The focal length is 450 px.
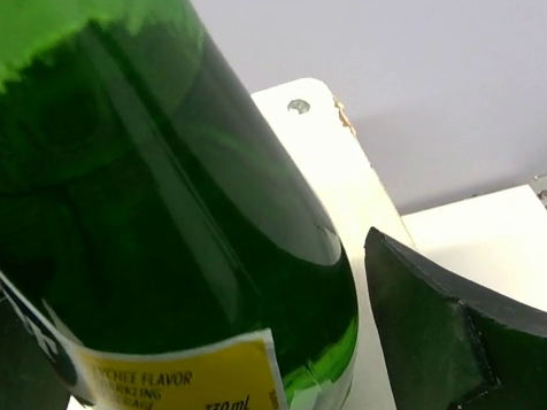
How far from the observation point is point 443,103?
435 mm

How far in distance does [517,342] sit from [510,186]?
2.015 ft

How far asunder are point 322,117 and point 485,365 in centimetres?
17.0

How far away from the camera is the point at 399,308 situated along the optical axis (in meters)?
0.117

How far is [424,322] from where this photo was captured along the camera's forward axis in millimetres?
100

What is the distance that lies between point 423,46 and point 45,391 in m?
0.359

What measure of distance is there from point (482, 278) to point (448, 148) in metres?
0.160

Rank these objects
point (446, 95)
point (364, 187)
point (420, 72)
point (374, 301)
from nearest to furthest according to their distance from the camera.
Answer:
1. point (374, 301)
2. point (364, 187)
3. point (420, 72)
4. point (446, 95)

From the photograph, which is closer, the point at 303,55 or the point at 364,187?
the point at 364,187

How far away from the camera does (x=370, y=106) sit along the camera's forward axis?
1.354 feet

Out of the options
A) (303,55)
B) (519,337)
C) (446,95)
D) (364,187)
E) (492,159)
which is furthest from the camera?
(492,159)

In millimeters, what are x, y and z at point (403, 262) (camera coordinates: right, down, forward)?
(32, 14, 114)

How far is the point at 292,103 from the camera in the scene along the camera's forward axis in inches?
9.29

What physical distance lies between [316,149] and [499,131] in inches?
14.22

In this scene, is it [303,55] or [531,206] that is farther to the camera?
[531,206]

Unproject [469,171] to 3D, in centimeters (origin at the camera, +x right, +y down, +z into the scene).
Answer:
(23.6, -4.1, 55.4)

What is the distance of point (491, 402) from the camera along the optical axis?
0.241 feet

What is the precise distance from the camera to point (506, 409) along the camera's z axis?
0.070 metres

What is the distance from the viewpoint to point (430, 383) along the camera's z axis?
98mm

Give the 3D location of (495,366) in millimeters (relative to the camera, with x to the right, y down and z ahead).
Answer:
(34, 25, 72)

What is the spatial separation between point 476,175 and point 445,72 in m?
0.209

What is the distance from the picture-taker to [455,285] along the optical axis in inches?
3.86

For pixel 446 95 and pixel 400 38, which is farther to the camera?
pixel 446 95
